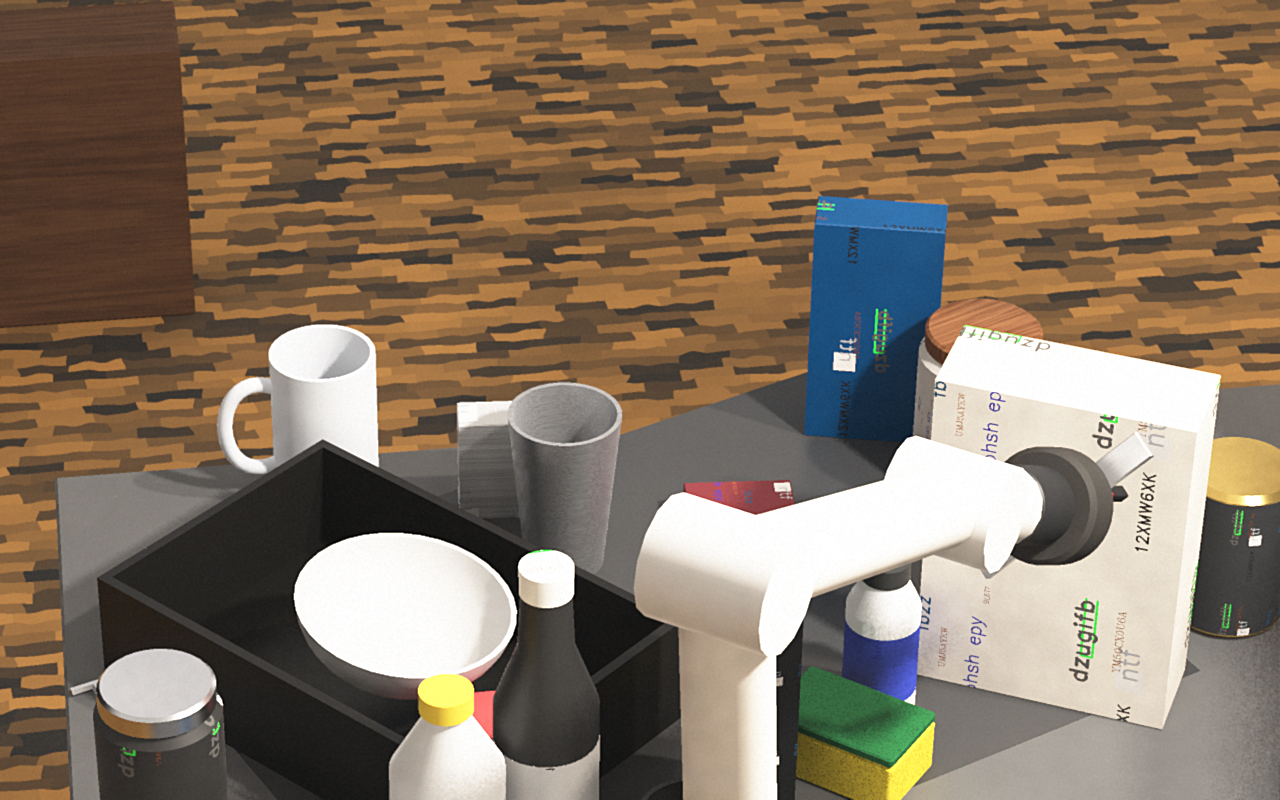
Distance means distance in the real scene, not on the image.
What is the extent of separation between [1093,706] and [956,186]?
2.021 m

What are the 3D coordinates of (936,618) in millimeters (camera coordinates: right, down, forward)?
(183, 135, 2278)

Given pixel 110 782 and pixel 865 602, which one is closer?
pixel 110 782

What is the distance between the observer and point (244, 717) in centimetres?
221.4

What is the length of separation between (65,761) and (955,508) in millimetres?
1657

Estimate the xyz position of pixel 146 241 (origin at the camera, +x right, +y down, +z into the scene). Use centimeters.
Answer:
(-52.6, -16.9, 392.4)

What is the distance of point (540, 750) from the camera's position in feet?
6.682

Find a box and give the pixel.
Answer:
(870, 314)

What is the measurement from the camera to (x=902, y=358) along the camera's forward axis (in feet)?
8.158

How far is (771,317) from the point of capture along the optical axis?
400.0 cm

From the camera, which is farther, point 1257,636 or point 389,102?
point 389,102

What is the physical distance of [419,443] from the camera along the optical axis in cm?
378.6

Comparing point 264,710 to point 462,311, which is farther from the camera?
point 462,311

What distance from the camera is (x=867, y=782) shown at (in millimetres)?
2188

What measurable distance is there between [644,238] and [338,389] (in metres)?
1.771

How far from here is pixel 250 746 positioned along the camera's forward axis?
7.293 ft

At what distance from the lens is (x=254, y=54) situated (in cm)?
448.7

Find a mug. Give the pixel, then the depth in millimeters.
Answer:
(311, 397), 2385 millimeters

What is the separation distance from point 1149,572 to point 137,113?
1875 millimetres
